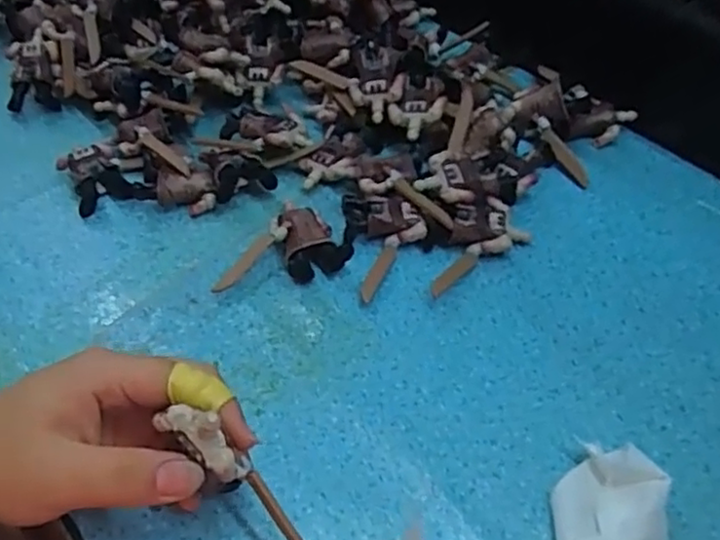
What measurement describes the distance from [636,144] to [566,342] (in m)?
0.173

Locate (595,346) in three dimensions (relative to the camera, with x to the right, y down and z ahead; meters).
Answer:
(0.122, 0.040, 0.367)

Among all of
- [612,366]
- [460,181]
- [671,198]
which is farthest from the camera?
[671,198]

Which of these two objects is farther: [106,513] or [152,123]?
[152,123]

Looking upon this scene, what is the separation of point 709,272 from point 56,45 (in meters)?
0.450

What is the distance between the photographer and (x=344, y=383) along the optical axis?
34.2 cm

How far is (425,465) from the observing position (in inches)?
12.56

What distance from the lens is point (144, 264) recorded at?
0.385 m

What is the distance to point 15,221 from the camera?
1.309 ft

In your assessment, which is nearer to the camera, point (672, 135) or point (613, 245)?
point (613, 245)

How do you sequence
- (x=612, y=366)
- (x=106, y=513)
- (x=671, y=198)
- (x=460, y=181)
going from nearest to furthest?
(x=106, y=513)
(x=612, y=366)
(x=460, y=181)
(x=671, y=198)

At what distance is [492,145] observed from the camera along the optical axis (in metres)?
0.422

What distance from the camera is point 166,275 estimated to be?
0.380m

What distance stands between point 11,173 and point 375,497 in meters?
0.313

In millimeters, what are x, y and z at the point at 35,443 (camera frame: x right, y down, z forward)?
(-124, 66, 247)

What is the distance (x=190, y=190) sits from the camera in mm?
405

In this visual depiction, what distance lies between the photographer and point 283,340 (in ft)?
1.174

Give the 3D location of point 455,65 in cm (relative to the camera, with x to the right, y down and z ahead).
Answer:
(6.7, -14.6, 48.5)

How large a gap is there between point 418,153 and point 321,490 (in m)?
0.227

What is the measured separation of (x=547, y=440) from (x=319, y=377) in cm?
11.2

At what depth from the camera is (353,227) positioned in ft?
1.299

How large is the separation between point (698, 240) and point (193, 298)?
29.6 cm

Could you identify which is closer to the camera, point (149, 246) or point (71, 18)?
point (149, 246)
